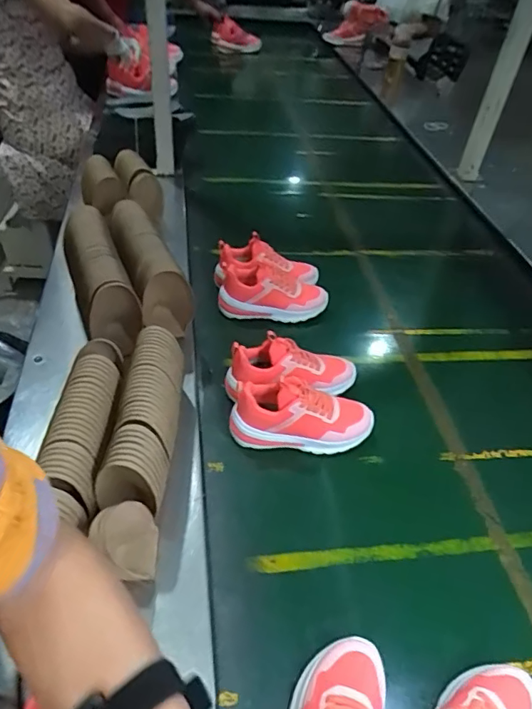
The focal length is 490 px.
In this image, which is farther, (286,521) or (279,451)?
(279,451)

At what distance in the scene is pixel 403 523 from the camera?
663 mm

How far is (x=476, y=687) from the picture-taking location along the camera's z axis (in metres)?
0.483

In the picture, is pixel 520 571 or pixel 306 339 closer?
pixel 520 571

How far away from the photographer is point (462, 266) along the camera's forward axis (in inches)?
42.79

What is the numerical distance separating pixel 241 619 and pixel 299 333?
20.11 inches

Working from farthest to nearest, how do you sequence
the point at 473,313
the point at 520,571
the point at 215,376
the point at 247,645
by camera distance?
the point at 473,313
the point at 215,376
the point at 520,571
the point at 247,645

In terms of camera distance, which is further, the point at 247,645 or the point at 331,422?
the point at 331,422

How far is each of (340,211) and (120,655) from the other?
1177 millimetres

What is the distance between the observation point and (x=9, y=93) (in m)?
1.499

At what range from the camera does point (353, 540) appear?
25.28 inches

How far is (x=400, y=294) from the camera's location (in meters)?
1.122

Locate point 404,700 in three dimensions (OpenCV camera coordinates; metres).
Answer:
(0.148, 0.369, 0.527)

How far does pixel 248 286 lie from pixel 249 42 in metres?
1.630

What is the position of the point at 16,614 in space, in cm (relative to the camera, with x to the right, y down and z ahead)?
(-14.1, 14.7, 27.9)

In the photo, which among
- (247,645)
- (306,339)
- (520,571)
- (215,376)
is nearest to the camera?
(247,645)

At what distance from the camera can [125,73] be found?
154.5cm

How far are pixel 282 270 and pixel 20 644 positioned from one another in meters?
0.771

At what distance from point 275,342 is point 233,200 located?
0.659 metres

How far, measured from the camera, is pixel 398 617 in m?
0.586

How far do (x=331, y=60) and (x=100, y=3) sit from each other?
99.1 cm

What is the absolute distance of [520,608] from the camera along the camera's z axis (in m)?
0.586

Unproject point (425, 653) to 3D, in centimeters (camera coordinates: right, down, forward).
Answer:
(18.0, 33.8, 55.8)
